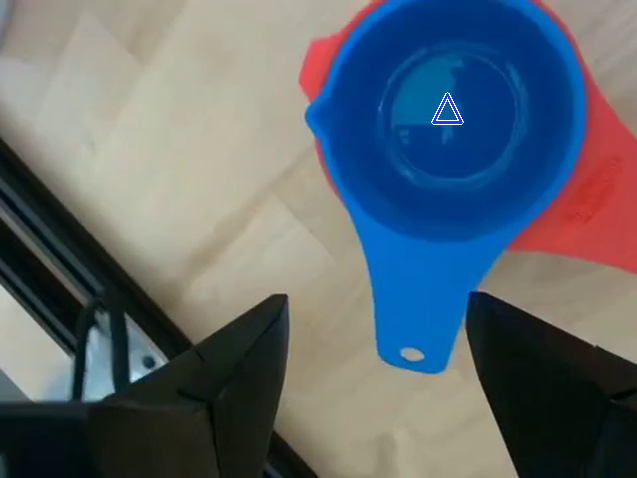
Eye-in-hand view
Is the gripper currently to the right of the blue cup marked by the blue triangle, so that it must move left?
Nope.
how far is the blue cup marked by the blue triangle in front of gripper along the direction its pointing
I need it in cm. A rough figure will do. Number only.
7
